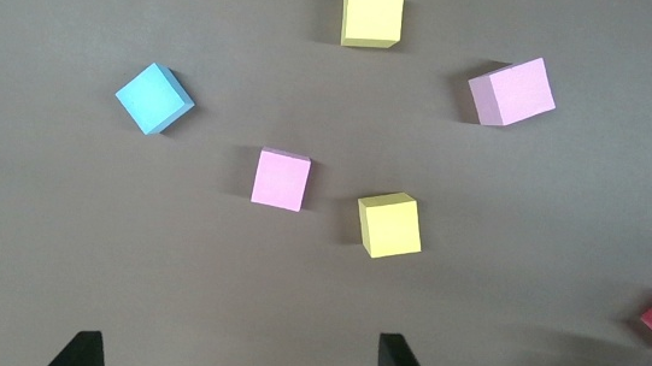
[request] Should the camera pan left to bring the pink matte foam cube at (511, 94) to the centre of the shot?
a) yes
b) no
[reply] b
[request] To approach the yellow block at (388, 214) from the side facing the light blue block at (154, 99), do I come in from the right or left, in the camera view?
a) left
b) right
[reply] a
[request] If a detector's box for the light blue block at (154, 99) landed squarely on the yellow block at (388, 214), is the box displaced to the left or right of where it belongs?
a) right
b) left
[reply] a
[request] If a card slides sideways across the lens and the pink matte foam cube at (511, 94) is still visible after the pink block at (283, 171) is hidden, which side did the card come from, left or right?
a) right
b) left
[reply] b
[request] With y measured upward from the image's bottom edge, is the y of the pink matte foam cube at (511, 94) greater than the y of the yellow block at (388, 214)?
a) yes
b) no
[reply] a
